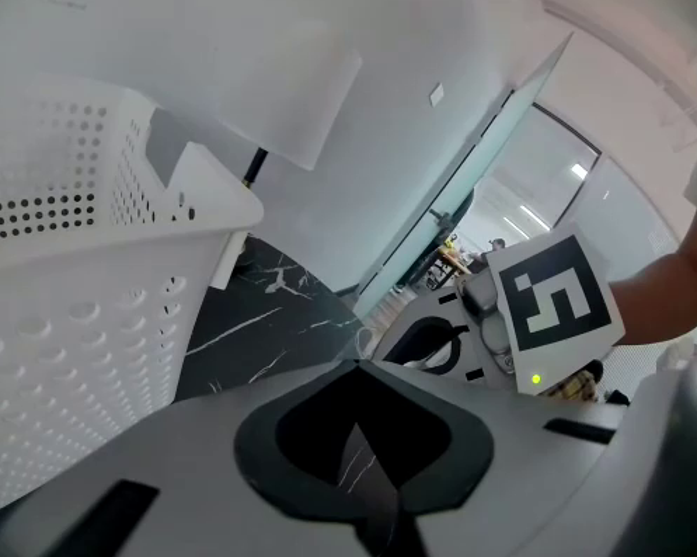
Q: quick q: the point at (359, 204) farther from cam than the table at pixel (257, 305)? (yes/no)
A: Yes.
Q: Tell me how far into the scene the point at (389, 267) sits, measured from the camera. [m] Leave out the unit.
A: 1.663
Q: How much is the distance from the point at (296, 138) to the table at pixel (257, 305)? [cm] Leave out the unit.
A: 25.1
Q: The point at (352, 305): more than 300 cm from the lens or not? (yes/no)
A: No.
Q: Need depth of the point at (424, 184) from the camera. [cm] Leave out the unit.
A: 125.7
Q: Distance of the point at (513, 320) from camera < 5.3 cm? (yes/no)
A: No.
